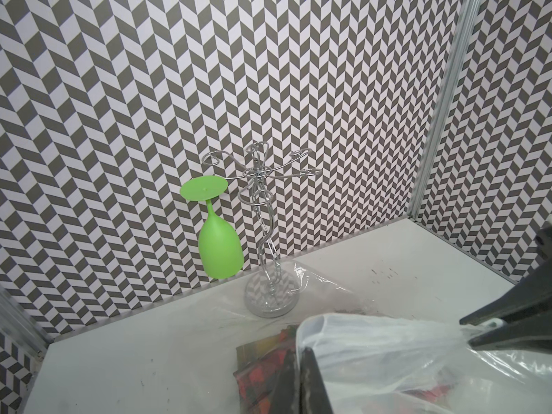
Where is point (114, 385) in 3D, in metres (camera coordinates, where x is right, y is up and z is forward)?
(-0.319, -0.329, 0.447)

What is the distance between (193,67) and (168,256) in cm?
39.7

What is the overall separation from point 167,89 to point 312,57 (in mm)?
300

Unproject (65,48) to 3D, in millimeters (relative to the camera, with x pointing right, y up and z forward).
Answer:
(-306, 216, 347)

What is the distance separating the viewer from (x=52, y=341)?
53.4 cm

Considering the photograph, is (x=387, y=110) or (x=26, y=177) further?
(x=387, y=110)

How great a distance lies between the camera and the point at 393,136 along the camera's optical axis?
0.713 m

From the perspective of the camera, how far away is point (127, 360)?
48.5 cm

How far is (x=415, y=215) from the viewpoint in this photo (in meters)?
0.893

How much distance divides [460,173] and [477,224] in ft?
0.505

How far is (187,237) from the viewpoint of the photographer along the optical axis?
1.860 feet

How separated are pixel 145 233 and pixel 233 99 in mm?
337

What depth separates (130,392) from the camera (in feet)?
1.430

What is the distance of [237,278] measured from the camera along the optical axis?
0.665 metres

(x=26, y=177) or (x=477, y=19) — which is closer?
(x=26, y=177)

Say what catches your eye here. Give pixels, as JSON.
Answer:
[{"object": "wire glass rack", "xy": [265, 229]}, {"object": "folded shirt", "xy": [265, 368]}]

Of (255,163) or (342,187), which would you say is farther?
(342,187)

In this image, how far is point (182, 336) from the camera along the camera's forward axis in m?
0.525
